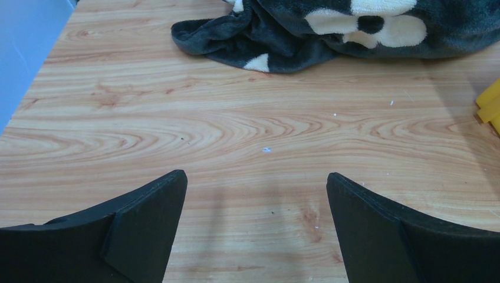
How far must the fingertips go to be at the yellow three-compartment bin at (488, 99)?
Approx. 26.0 centimetres.

